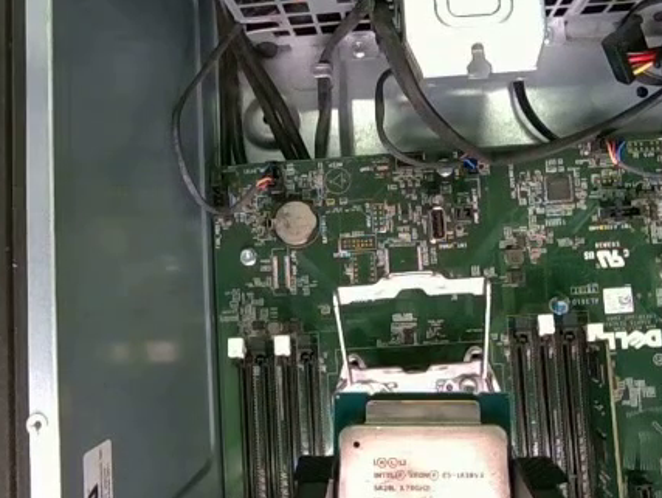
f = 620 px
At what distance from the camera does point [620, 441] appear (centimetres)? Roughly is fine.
27 centimetres.

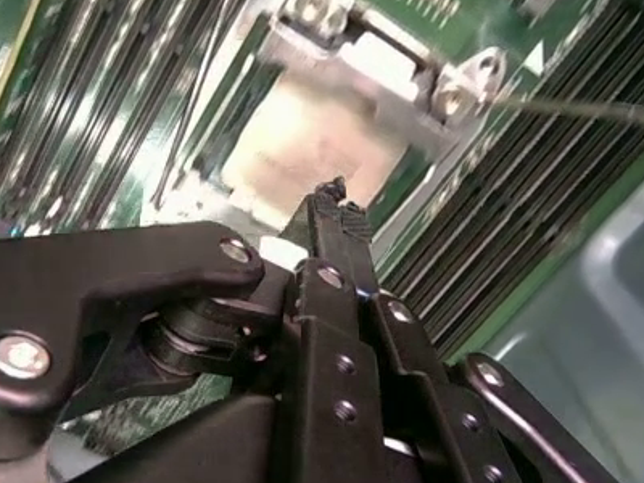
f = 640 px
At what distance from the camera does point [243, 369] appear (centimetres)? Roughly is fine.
11 centimetres.

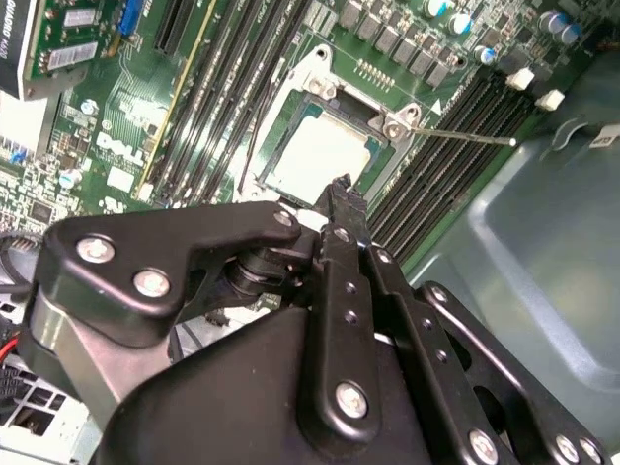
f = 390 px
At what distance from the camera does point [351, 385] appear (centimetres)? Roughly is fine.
7 centimetres.

